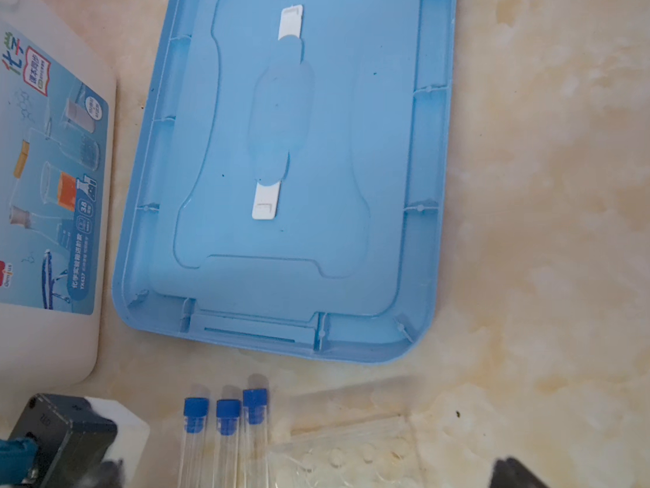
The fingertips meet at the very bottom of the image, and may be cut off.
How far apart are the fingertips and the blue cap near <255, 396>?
16.6 cm
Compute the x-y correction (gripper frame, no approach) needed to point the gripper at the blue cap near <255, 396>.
2.9 cm to the left; 10.1 cm down
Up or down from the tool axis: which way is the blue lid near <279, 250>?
down
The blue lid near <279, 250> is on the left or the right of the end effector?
left
